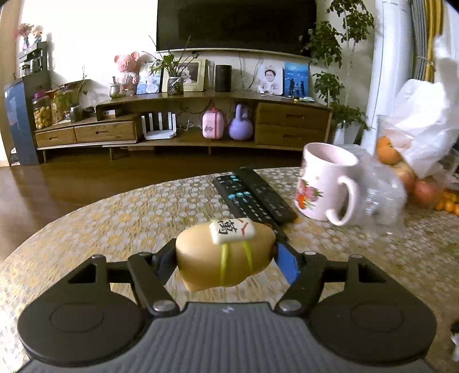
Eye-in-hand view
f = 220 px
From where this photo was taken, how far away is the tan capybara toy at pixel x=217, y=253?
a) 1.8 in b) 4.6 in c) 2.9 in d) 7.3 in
b
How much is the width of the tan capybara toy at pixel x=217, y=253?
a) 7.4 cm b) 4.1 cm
b
